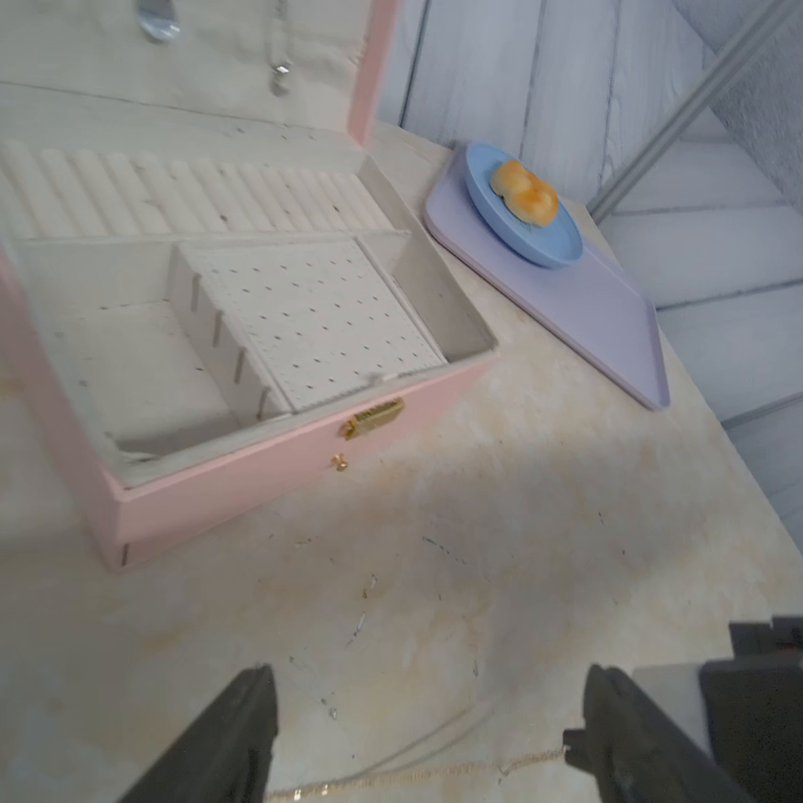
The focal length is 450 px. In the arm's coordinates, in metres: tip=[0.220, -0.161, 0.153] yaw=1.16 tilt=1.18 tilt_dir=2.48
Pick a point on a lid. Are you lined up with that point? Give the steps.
Lid: at (74, 45)
Spot straight below the gripper: (242, 732)
Error right in the picture ≈ -0.148 m
Error up in the picture ≈ 0.222 m
Picture right, in the arm's axes = (cos(yaw), sin(yaw)) = (cos(1.16), sin(1.16)) = (0.399, 0.917)
Picture up, in the arm's axes = (-sin(yaw), cos(yaw)) = (-0.917, 0.399)
Move = error right × picture right + error up × picture up = -0.148 × (0.399, 0.917) + 0.222 × (-0.917, 0.399) = (-0.263, -0.047) m
Target = tip + move = (0.220, -0.161) + (-0.263, -0.047) = (-0.043, -0.208) m
Distance to move = √((-0.263)² + (-0.047)²) = 0.267 m
Lined up (within 0.02 m)? 0.267 ≥ 0.02, so no
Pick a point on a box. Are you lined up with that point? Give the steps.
Box: at (235, 322)
Spot straight below the gripper: (242, 732)
Error right in the picture ≈ -0.054 m
Error up in the picture ≈ 0.138 m
Picture right, in the arm's axes = (cos(yaw), sin(yaw)) = (cos(1.16), sin(1.16)) = (0.399, 0.917)
Picture up, in the arm's axes = (-sin(yaw), cos(yaw)) = (-0.917, 0.399)
Move = error right × picture right + error up × picture up = -0.054 × (0.399, 0.917) + 0.138 × (-0.917, 0.399) = (-0.148, 0.006) m
Target = tip + move = (0.220, -0.161) + (-0.148, 0.006) = (0.072, -0.155) m
Distance to move = √((-0.148)² + 0.006²) = 0.148 m
Lined up (within 0.02 m)? 0.148 ≥ 0.02, so no
